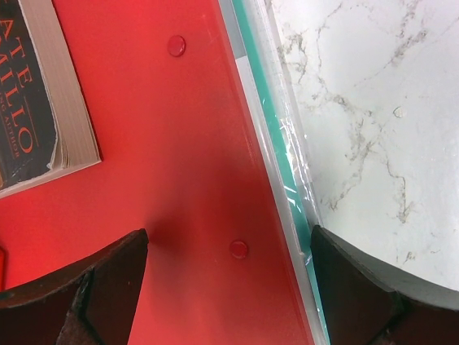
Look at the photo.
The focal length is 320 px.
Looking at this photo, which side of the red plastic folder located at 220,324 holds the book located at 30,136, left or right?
left
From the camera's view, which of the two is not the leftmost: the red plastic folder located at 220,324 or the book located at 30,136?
the red plastic folder
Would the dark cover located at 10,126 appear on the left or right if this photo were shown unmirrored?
left
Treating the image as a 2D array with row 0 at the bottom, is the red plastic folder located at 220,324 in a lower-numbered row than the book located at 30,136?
yes
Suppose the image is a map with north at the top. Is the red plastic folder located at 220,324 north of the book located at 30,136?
no
